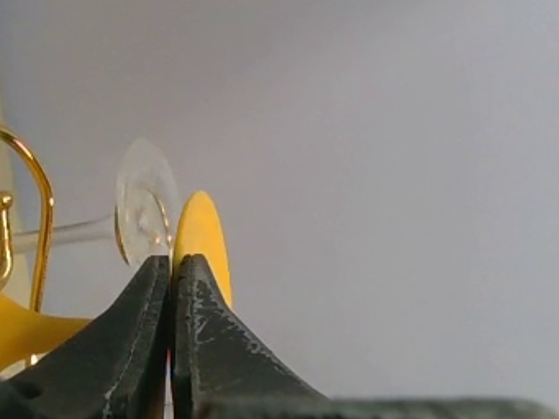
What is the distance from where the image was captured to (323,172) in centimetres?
78.4

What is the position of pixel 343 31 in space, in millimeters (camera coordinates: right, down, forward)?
(75, -211, 754)

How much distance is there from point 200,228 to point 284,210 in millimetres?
632

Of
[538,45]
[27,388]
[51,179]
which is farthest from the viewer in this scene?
[51,179]

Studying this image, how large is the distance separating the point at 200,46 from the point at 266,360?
730 millimetres

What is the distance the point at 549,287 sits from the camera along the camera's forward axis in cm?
77.7

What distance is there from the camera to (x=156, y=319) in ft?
0.34

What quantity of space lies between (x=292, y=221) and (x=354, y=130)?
135 mm

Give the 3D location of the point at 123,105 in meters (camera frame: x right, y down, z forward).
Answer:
(-0.201, -0.134, 0.800)

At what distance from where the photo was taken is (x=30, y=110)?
0.81 meters

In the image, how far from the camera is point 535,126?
748 mm

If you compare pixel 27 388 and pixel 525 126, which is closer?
pixel 27 388

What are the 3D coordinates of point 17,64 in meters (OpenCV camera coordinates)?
(-0.350, -0.193, 0.807)

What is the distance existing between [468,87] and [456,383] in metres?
0.35

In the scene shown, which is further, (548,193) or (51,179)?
(51,179)

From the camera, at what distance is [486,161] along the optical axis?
0.76m

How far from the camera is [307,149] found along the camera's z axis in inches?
30.78

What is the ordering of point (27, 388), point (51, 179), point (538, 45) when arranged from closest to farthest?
point (27, 388) → point (538, 45) → point (51, 179)

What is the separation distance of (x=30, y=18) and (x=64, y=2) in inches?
2.10

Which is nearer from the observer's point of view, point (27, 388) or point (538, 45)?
point (27, 388)

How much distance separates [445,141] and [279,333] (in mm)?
311

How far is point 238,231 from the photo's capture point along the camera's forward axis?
2.653ft

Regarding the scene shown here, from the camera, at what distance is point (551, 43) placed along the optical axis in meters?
0.73
